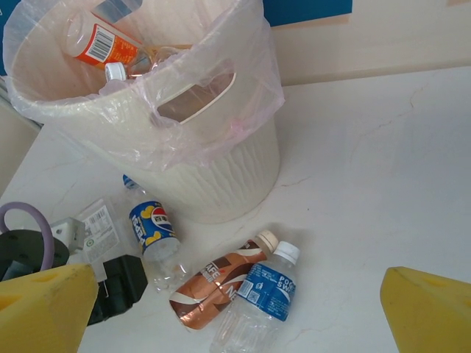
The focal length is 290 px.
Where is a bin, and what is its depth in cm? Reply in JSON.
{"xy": [211, 182], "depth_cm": 34.7}
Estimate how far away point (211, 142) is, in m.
0.269
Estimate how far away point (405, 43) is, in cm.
47.6
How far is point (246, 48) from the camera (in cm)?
24.7
